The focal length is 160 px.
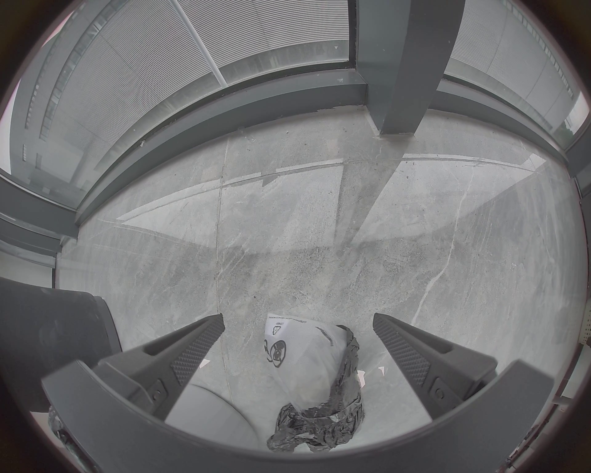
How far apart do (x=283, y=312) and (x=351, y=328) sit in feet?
0.513

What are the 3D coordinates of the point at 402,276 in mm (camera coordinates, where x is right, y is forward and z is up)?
(238, 309, -89)

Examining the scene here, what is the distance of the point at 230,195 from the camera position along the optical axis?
44.2 centimetres

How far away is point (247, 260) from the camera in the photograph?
15.25 inches

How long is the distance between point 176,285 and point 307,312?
0.413 m

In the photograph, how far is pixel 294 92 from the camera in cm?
38.3

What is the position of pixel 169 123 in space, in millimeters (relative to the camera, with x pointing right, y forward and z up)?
(-589, 514, 531)

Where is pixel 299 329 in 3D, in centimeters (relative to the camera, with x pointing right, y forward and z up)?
(0.7, 23.7, -15.1)

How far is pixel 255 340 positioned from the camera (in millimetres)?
340

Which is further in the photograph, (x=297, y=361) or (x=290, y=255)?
(x=290, y=255)

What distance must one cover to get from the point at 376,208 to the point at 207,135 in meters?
0.645

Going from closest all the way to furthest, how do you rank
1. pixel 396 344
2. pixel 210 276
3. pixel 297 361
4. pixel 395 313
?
pixel 396 344 → pixel 297 361 → pixel 395 313 → pixel 210 276

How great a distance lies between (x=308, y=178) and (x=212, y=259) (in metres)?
0.344

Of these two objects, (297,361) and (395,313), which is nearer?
(297,361)

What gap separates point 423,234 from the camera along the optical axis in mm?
317

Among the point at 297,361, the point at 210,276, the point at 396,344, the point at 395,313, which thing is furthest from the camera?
the point at 210,276

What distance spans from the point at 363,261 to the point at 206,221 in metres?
0.447

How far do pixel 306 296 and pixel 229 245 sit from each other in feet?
0.776

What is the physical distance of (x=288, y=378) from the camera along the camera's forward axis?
0.601 feet

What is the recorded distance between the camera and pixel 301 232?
37.6 cm

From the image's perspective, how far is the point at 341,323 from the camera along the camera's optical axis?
1.030 feet

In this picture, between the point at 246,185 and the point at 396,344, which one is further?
the point at 246,185

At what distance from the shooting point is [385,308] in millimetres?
302
